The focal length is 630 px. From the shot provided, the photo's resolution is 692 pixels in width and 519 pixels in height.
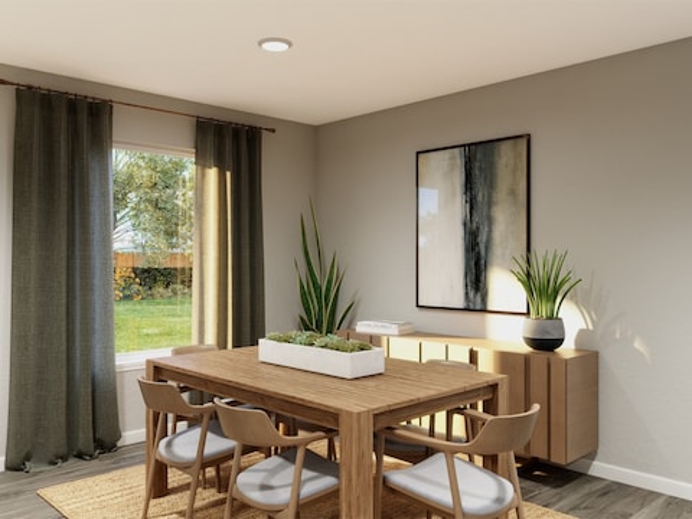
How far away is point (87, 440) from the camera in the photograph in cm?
408

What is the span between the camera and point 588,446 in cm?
375

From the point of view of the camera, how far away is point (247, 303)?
16.5 ft

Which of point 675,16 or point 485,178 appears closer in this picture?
point 675,16

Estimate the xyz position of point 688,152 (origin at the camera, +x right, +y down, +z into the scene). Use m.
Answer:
(1.86, -0.58, 3.47)

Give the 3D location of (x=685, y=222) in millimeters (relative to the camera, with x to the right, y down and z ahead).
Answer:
(1849, -200, 3482)

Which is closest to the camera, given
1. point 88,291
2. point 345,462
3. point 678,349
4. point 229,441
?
point 345,462

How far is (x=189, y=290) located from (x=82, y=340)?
102 centimetres

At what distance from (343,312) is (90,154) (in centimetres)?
240

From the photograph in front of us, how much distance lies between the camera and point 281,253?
543 cm

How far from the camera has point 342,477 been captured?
2.19 meters

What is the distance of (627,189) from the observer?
3711 millimetres

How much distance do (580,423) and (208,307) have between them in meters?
2.75

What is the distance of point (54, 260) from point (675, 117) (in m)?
3.79

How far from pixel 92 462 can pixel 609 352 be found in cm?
329

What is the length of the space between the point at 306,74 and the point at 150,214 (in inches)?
63.8

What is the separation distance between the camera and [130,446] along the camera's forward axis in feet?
14.5

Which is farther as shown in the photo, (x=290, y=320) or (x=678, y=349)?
(x=290, y=320)

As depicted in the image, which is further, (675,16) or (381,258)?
(381,258)

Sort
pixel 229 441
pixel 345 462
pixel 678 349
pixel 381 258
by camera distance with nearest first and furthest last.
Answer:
pixel 345 462 → pixel 229 441 → pixel 678 349 → pixel 381 258

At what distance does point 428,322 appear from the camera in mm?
4790

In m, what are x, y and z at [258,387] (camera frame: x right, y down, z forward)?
(-0.36, 0.53, 2.62)

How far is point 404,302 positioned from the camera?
16.4 ft
